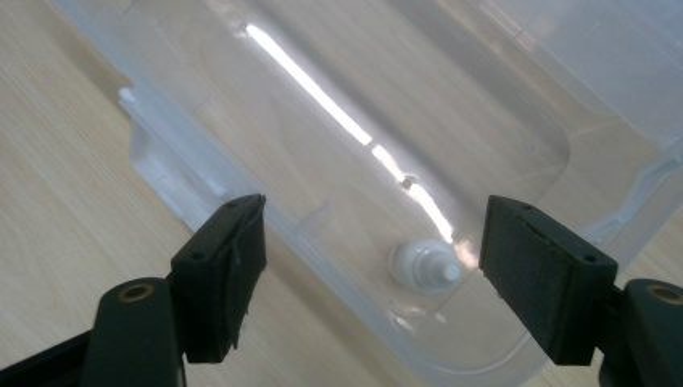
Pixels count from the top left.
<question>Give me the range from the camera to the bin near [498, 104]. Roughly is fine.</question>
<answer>25 centimeters</answer>
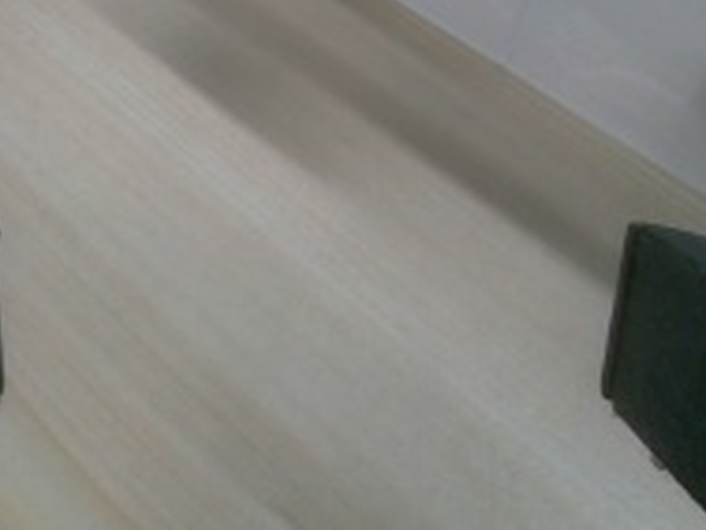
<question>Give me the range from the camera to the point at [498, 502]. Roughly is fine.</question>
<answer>17 centimeters</answer>
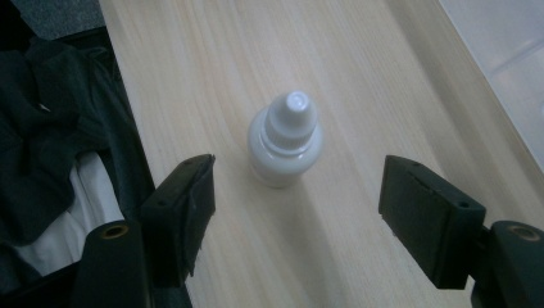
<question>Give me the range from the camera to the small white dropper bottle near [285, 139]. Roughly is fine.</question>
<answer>9 centimeters</answer>
